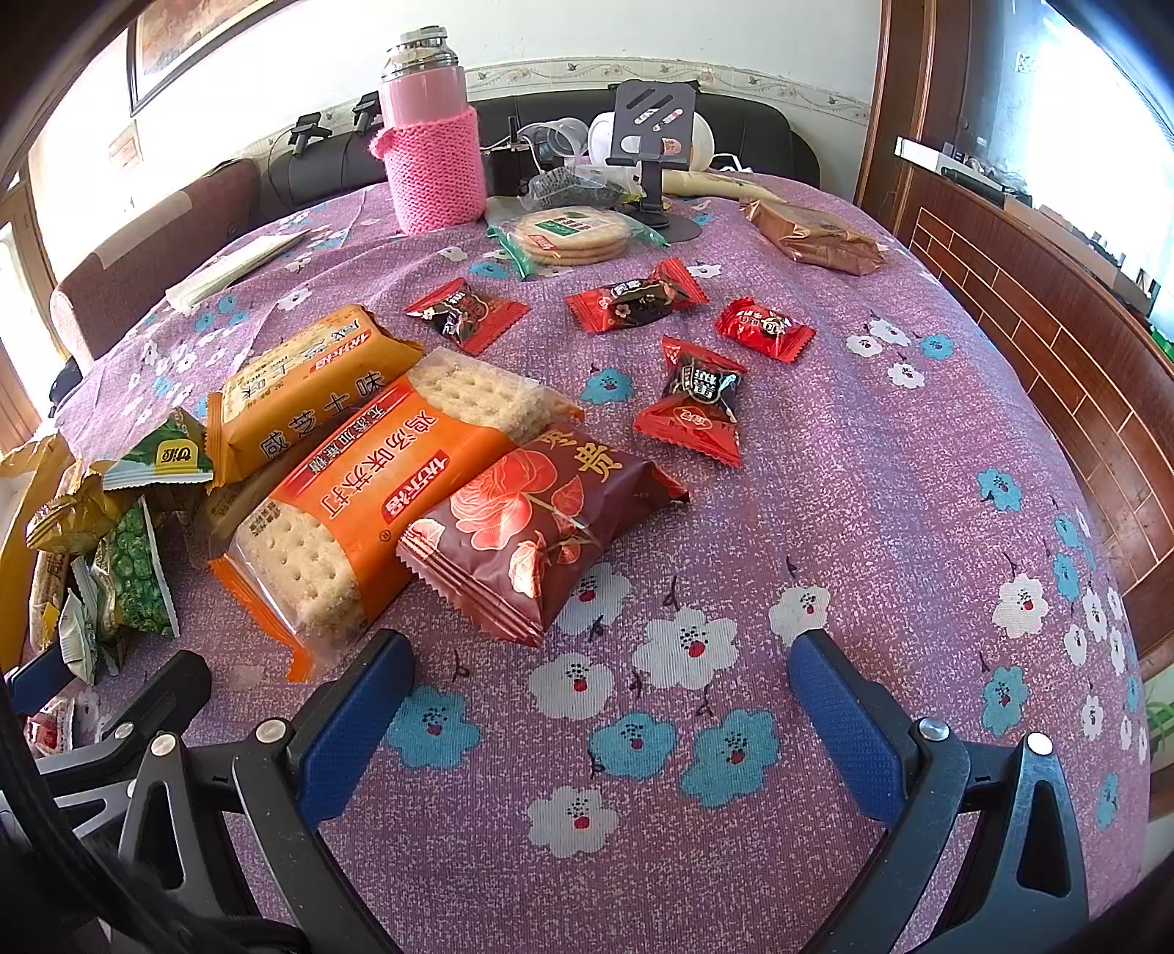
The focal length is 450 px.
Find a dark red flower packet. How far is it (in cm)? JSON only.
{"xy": [536, 522], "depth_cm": 10.0}
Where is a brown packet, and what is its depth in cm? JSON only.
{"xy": [822, 235], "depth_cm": 23.4}
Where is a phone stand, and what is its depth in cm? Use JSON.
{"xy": [654, 140], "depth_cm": 24.1}
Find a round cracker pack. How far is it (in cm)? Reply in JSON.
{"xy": [573, 235], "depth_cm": 24.4}
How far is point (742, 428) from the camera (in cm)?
15.8
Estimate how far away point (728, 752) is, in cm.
9.5
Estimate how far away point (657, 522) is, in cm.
13.5
